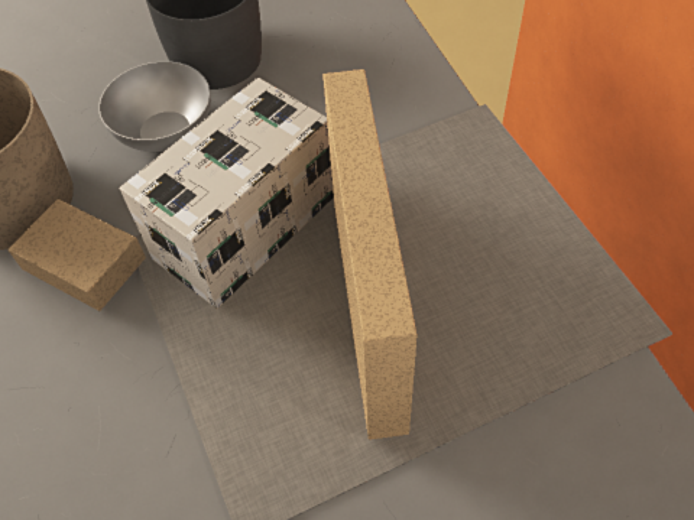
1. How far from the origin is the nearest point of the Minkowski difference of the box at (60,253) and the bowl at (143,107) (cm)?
7.9 cm
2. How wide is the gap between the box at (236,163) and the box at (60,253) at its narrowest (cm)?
0.6 cm
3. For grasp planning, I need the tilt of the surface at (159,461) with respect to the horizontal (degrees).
0°
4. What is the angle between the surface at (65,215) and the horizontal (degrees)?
0°
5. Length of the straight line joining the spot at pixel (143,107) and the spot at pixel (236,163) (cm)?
21.9 cm
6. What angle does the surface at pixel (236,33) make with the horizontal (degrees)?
88°
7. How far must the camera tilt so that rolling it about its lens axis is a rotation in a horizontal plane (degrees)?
34°
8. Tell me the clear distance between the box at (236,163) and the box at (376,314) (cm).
0.7 cm
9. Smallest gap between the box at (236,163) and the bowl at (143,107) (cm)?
5.5 cm
